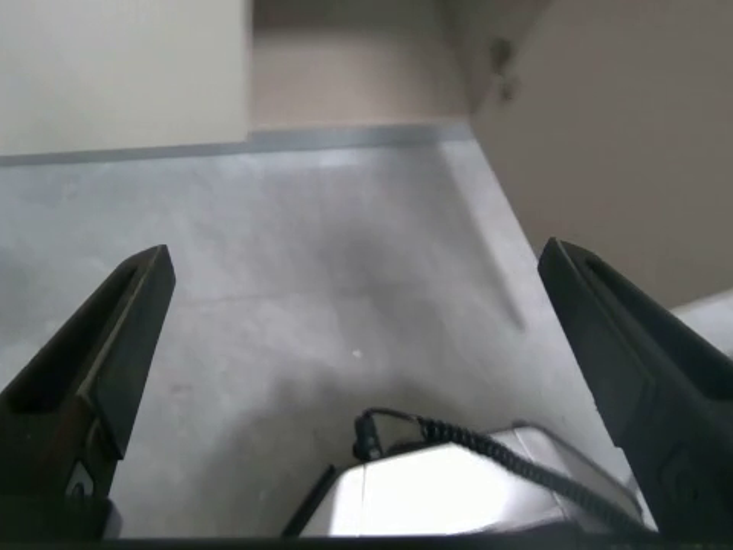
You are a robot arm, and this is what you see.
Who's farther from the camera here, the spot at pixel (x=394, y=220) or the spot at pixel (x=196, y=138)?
The spot at pixel (x=394, y=220)
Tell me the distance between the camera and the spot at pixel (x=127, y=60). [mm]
About 565 mm
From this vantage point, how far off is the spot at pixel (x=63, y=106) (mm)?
About 610 mm
